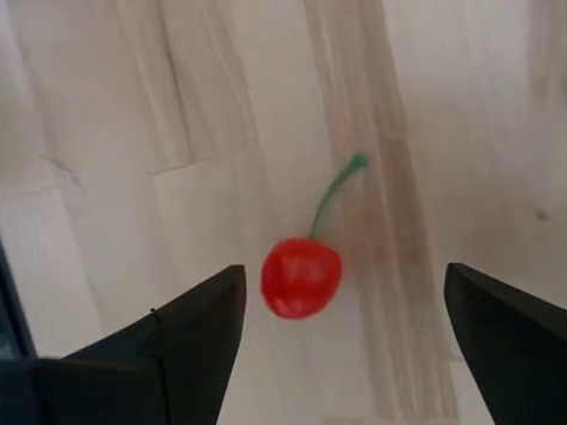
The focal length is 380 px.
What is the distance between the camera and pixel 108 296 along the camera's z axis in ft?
0.546

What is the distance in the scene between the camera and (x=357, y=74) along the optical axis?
11.3 cm

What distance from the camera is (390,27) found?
10.8cm

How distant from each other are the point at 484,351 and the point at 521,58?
76 mm

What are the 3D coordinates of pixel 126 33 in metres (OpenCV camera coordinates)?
(-0.056, -0.064, 0.140)

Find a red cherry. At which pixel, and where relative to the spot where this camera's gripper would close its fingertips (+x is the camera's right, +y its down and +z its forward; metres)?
[302, 278], offset (-0.012, 0.000, 0.002)

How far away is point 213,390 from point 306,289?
1.51 inches

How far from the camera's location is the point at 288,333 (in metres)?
0.138

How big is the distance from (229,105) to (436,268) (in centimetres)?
8.5

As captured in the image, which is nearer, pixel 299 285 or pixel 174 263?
pixel 299 285

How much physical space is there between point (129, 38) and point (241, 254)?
0.087m

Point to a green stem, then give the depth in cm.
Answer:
(358, 161), 11.8 cm

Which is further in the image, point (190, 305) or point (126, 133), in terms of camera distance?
point (126, 133)

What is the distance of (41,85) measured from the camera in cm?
15.9

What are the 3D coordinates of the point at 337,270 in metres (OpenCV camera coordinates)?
(0.016, 0.018, 0.116)

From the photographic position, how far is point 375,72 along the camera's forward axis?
111mm

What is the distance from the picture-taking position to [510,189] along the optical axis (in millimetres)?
103

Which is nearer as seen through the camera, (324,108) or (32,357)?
(324,108)

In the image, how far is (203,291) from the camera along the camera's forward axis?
8.7cm
